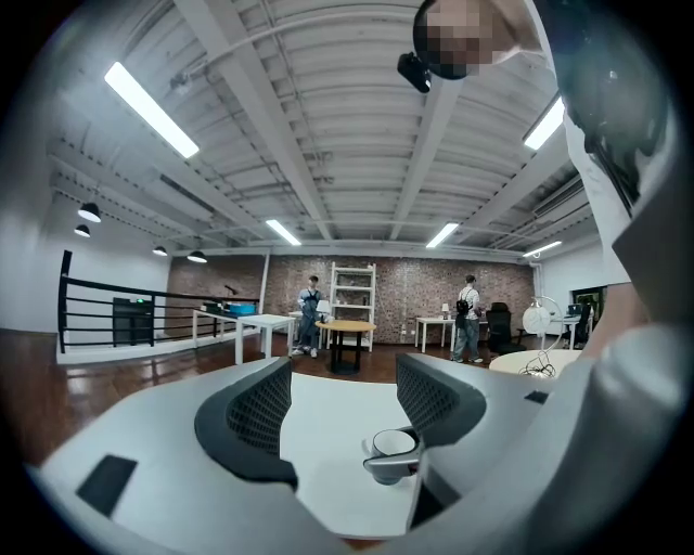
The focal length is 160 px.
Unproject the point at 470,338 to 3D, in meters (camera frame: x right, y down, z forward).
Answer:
(2.347, 1.203, 2.461)

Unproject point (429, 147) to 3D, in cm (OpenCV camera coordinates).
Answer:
(92.5, -135.1, 136.5)

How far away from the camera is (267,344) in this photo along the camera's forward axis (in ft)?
6.94

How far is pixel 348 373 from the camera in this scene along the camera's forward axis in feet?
7.75

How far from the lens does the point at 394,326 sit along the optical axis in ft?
13.72

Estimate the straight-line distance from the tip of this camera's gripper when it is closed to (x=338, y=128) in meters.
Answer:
2.25

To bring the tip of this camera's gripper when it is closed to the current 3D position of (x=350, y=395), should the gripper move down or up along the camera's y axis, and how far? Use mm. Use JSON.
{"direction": "down", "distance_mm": 430}

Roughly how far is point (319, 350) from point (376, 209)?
3.34 metres

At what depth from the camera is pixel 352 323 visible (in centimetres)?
287.9

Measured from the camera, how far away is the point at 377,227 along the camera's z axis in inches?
156.58

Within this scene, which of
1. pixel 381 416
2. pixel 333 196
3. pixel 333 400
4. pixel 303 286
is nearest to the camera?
pixel 381 416

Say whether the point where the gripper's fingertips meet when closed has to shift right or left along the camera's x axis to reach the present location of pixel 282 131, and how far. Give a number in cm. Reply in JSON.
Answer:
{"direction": "left", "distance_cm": 65.0}

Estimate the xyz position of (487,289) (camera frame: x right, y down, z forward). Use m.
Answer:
(4.361, 0.485, 3.989)

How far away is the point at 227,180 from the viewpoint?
2.30 meters

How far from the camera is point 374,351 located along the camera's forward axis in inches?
139.12

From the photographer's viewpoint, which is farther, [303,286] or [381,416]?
[303,286]

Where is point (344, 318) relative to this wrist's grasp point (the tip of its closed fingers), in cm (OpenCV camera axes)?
(1.7, 114.8, 422.5)

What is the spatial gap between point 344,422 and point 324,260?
4418 millimetres

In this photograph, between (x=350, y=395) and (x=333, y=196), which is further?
(x=333, y=196)

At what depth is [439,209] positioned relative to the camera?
9.823ft

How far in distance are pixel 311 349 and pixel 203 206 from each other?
12.182ft

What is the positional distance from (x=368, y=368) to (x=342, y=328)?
100.3 centimetres

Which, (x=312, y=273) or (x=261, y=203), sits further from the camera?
(x=312, y=273)

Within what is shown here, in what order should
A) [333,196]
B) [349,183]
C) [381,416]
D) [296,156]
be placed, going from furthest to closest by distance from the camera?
[333,196] > [349,183] > [296,156] > [381,416]

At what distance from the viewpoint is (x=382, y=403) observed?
19.89 inches

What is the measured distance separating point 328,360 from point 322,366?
33.5 cm

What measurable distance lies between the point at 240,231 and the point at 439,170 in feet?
16.48
